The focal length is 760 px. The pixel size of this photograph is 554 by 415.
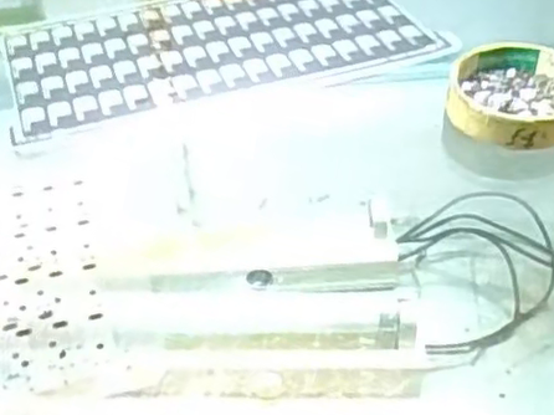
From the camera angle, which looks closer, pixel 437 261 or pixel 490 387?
pixel 490 387

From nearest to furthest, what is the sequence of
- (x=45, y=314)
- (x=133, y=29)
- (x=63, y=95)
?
(x=45, y=314) < (x=63, y=95) < (x=133, y=29)

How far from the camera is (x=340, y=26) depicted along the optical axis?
567mm

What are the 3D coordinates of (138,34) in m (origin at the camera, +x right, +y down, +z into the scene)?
(-0.102, -0.128, 0.566)

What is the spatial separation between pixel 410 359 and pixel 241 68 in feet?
0.739

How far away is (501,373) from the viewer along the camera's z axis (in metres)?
0.535

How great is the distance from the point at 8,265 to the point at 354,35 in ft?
0.993

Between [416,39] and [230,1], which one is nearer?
[416,39]

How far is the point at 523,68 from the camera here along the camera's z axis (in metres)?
0.500

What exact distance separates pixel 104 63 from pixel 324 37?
0.158 meters

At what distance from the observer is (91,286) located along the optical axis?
370 millimetres

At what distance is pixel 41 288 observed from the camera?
368 millimetres

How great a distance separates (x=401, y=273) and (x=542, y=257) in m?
0.110

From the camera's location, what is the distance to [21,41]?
1.849ft

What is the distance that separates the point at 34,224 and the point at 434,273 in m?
0.330

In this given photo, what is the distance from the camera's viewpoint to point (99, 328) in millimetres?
348

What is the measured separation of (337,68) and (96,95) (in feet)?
0.537

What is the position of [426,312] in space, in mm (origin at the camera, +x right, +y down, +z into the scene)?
(114, 80, 581)

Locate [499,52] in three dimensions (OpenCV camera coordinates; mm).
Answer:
(144, -100, 501)

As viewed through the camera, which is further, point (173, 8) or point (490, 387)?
point (173, 8)

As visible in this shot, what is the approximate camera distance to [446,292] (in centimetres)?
59.6

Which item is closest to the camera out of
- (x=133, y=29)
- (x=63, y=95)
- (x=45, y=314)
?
(x=45, y=314)

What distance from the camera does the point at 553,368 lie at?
53.7cm
